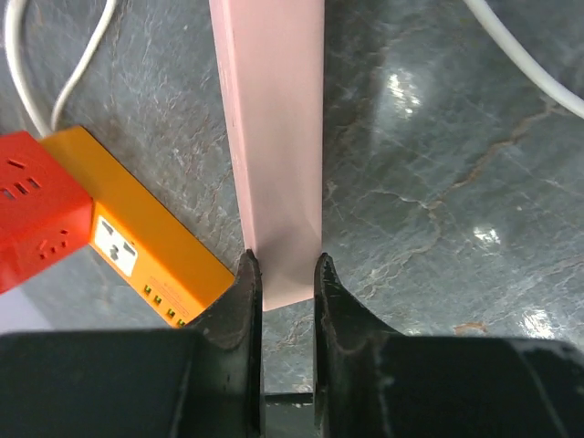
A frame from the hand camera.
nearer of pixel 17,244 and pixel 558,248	pixel 558,248
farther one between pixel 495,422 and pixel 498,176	pixel 498,176
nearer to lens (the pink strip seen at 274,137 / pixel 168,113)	the pink strip seen at 274,137
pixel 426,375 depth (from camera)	3.9cm
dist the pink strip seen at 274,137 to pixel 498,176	7.9cm
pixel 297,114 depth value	11.2cm
